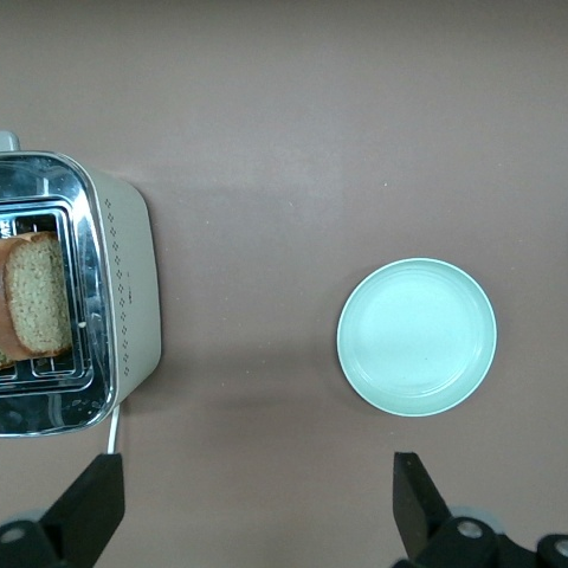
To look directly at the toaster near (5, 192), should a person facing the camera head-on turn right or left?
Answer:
Right.
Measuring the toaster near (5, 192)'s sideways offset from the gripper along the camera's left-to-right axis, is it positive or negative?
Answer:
Negative.
